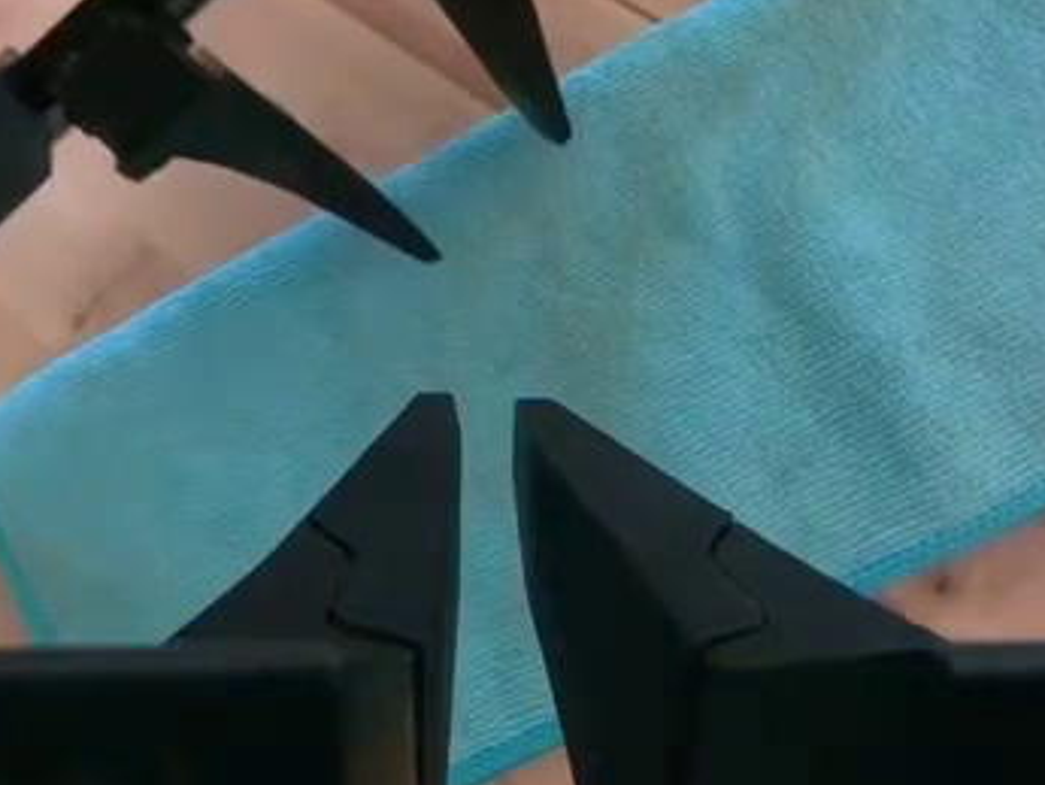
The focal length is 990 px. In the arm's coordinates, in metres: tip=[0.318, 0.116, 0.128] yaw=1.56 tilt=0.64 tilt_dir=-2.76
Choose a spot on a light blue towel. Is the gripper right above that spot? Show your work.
Light blue towel: at (949, 231)
Spot straight below the gripper: (616, 472)
Error right in the picture ≈ 0.080 m
Error up in the picture ≈ 0.056 m
Picture right, in the arm's axes = (cos(yaw), sin(yaw)) = (cos(1.56), sin(1.56)) = (0.011, 1.000)
Picture up, in the arm's axes = (-sin(yaw), cos(yaw)) = (-1.000, 0.011)
Move = error right × picture right + error up × picture up = 0.080 × (0.011, 1.000) + 0.056 × (-1.000, 0.011) = (-0.055, 0.081) m
New position = tip + move = (0.318, 0.116) + (-0.055, 0.081) = (0.263, 0.197) m
Distance to move = √((-0.055)² + 0.081²) = 0.098 m
Lined up (within 0.02 m)? 0.098 ≥ 0.02, so no
